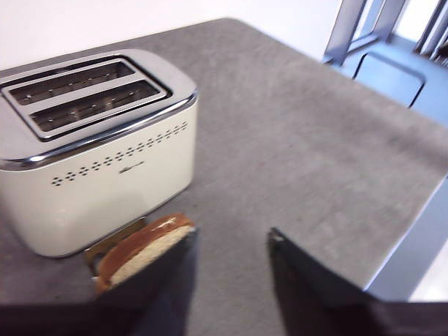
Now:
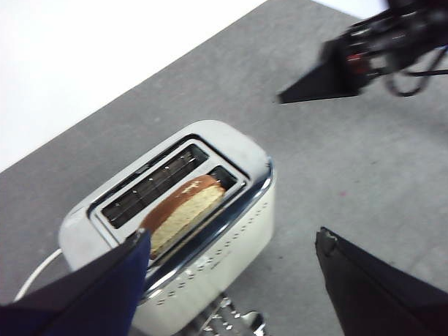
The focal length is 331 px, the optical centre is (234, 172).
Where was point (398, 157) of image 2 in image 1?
[313, 144]
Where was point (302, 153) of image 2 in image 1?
[229, 130]
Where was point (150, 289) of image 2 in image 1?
[44, 154]
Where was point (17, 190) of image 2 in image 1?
out of view
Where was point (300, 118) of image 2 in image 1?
[231, 105]
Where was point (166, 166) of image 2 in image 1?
[89, 77]
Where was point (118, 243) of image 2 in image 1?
[18, 115]
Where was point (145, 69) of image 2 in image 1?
[86, 41]
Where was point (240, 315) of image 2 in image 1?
hidden
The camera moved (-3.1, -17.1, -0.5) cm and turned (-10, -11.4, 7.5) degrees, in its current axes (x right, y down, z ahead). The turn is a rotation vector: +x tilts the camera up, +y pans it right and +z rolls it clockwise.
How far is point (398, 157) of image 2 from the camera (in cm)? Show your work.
Same point in image 1: (313, 144)
Lens distortion: small
Corrected for the turn = (313, 144) rotated by (10, 11.4, -7.5) degrees = (382, 64)
Parallax in y = 64 − 157 = -93 px
Pixels from centre = 64 − 172 = -108 px
Depth = (focal length × move down − pixels from centre × move ahead) / parallax = (331 × (-17.1) − (-108) × (-0.5)) / (-93) = (-5660.1 − 54) / (-93) = -5714.1 / (-93) = 61.4 cm
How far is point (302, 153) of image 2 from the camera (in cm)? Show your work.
Same point in image 1: (229, 130)
Lens distortion: small
Corrected for the turn = (229, 130) rotated by (10, 11.4, -7.5) degrees = (287, 65)
Parallax in y = 65 − 153 = -88 px
Pixels from centre = 65 − 172 = -107 px
Depth = (focal length × move down − pixels from centre × move ahead) / parallax = (331 × (-17.1) − (-107) × (-0.5)) / (-88) = (-5660.1 − 53.5) / (-88) = -5713.6 / (-88) = 64.9 cm
